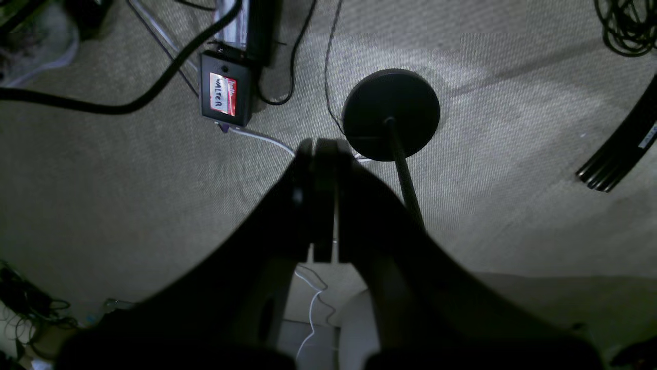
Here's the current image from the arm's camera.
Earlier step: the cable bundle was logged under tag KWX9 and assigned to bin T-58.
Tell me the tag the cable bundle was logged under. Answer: Tag KWX9
Looking at this photo, is the spot at pixel (319, 58) or the spot at pixel (545, 142) farther from where the picture was taken? Answer: the spot at pixel (545, 142)
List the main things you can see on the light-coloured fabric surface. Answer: There is a small black box with a label, a round black disc with a thin rod, and several cables and wires.
How far would I have to move to get from the spot at pixel (450, 38) to the labelled black box at (226, 95) in a straight line? Round it. Answer: roughly 43 centimetres
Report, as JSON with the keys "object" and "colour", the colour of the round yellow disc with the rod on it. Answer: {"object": "round disc with a rod", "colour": "black", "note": "the disc is not yellow"}
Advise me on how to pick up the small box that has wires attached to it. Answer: Grip it gently by its sides and lift slowly so the attached wires aren't pulled or snagged.
depth from camera for the labelled black box at (226, 95)
Round it. Answer: roughly 53 centimetres
